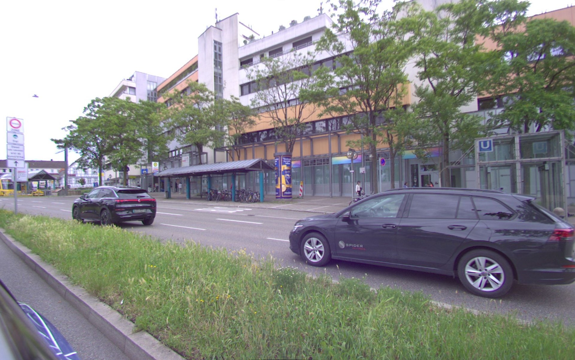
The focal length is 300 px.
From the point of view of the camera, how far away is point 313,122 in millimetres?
33998

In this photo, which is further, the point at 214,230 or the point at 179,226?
the point at 179,226

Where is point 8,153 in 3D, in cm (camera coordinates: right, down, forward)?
(-1087, -97, 1184)

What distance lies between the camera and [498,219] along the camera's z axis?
4000mm

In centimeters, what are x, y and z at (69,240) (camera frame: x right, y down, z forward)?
(-418, 116, 585)

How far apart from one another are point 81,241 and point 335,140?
28.1 meters

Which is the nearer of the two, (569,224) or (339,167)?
(569,224)

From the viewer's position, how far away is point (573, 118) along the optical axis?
12384 mm

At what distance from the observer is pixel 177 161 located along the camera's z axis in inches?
1989

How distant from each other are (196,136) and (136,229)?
69.0 ft

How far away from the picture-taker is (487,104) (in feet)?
97.6

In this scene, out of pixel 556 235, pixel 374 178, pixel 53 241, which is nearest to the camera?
pixel 556 235

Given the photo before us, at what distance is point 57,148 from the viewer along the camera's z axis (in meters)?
41.4

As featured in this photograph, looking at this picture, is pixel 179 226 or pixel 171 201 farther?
pixel 171 201

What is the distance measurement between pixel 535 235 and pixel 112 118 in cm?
3996

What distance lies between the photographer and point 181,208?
23.0 metres

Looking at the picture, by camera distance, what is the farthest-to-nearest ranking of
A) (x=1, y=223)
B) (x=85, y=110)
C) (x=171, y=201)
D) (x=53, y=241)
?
(x=85, y=110), (x=171, y=201), (x=1, y=223), (x=53, y=241)

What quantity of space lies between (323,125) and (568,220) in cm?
3301

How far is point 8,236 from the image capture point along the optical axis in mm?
8047

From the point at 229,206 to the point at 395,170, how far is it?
13.5 m

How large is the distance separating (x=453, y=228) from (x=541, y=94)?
13.3 metres

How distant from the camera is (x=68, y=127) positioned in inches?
1539

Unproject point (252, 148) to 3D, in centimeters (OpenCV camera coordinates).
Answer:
(-396, -382, 3858)
